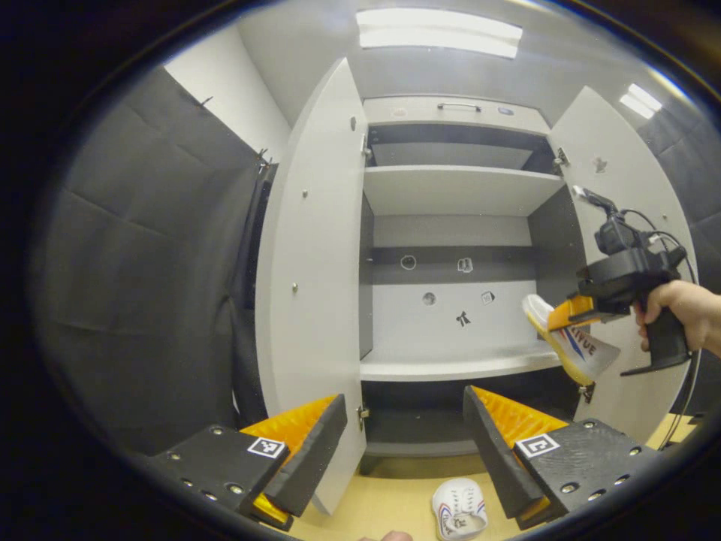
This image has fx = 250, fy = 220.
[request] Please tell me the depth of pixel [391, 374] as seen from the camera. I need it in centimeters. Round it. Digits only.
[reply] 37
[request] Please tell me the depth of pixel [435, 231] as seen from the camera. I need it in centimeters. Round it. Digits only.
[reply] 66
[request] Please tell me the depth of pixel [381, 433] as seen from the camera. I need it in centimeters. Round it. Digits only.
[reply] 38
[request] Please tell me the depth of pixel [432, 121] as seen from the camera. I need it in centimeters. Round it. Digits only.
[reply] 48
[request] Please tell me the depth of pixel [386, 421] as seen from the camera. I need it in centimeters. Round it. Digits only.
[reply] 44
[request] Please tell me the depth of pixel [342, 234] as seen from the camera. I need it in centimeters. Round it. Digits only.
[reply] 34
